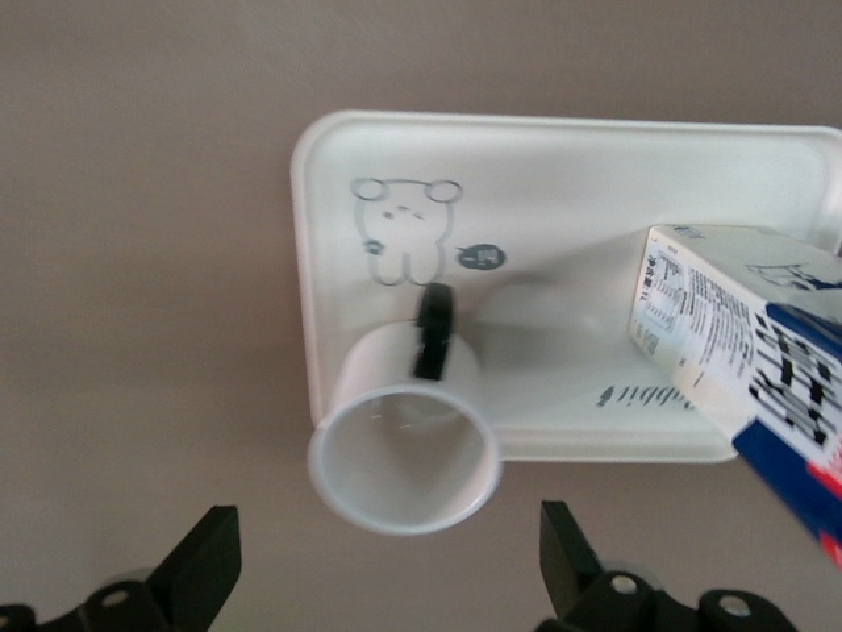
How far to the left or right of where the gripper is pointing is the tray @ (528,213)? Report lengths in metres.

right: 0.068

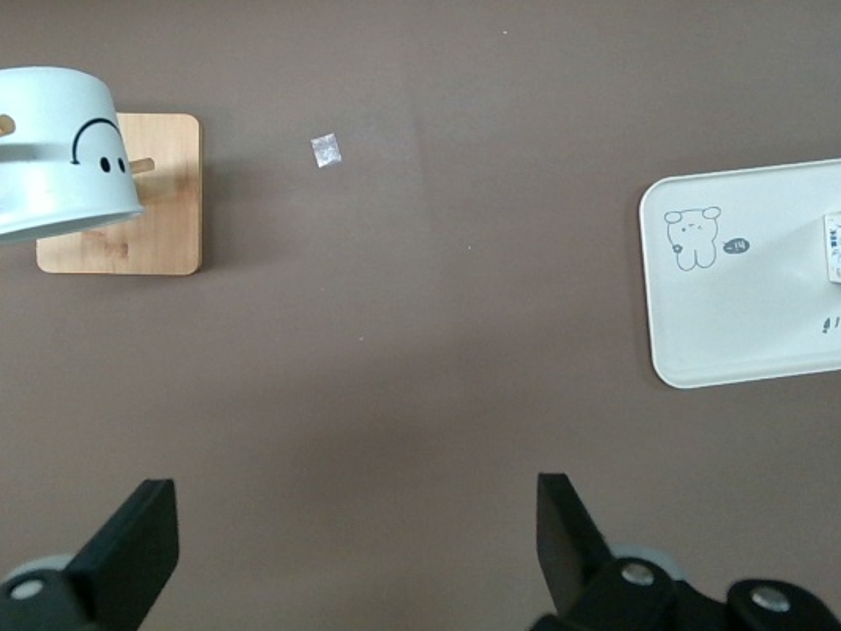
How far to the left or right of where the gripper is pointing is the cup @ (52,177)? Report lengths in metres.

left: 0.181

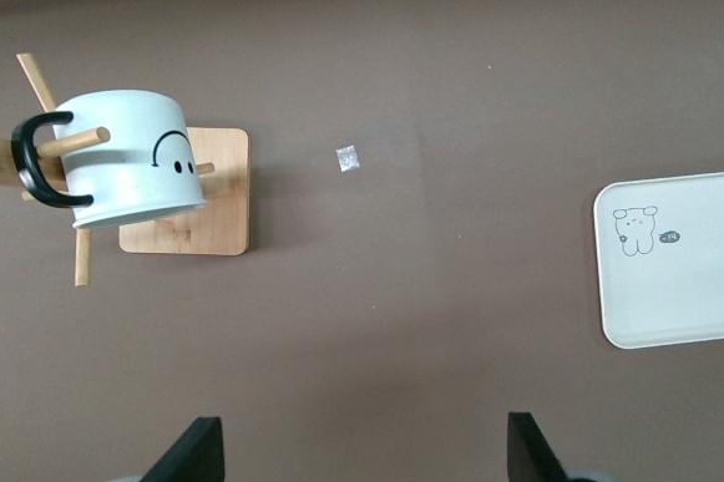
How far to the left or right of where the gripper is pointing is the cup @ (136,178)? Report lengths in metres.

left: 0.174

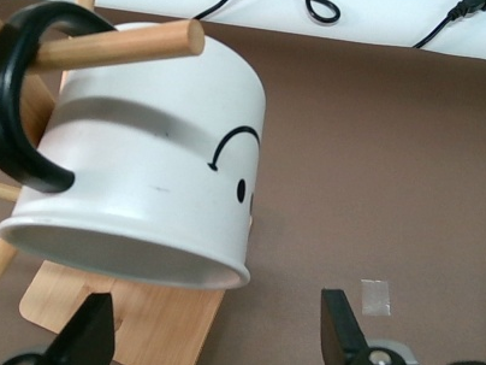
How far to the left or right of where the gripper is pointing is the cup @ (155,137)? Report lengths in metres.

left: 0.020

